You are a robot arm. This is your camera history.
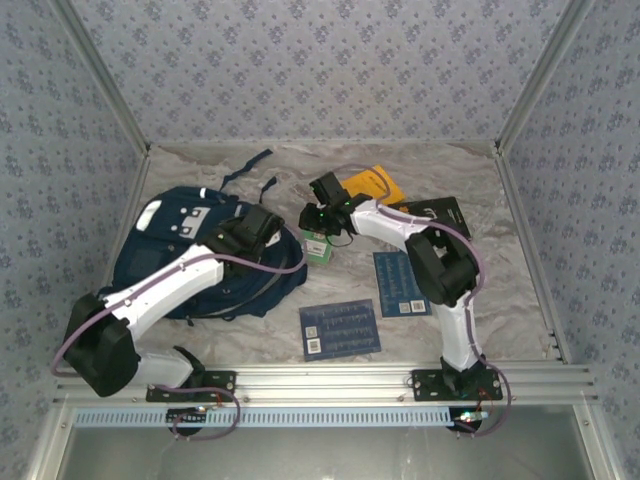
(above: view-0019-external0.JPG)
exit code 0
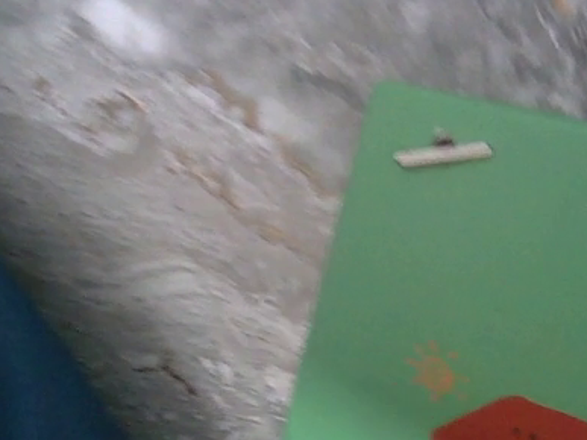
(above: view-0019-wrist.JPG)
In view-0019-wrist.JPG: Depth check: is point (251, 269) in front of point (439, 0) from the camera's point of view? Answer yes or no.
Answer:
No.
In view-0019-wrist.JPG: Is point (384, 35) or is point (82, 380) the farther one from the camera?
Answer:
Point (82, 380).
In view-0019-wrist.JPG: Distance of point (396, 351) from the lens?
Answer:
Roughly 10.9 centimeters.
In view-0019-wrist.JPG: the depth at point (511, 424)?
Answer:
Roughly 9.7 centimeters.
